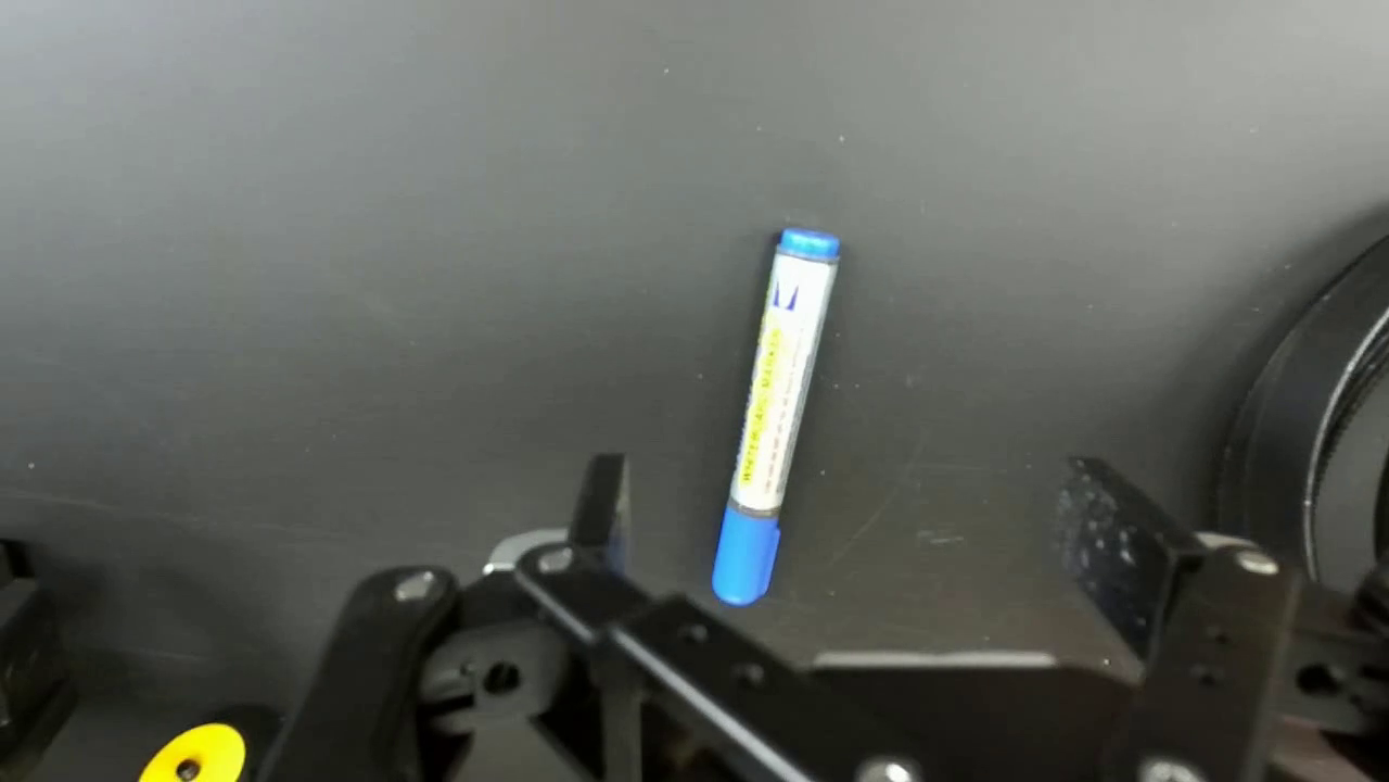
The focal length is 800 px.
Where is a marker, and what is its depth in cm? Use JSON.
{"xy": [807, 251], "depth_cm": 23.3}
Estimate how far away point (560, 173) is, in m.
0.237
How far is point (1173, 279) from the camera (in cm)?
25.7
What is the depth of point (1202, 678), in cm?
8.6
